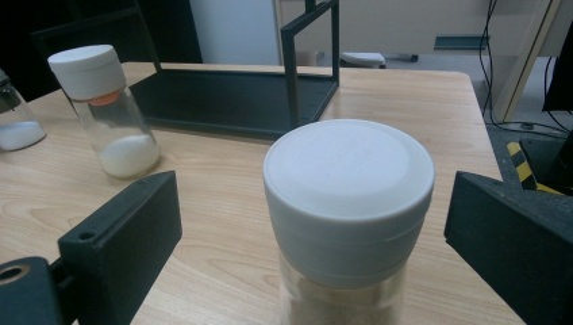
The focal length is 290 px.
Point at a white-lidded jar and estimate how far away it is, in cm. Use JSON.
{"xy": [349, 168], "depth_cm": 10.0}
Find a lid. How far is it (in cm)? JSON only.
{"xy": [87, 67], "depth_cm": 27.9}
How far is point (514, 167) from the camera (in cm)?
124.2
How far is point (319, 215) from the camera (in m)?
0.087
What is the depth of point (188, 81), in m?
0.600
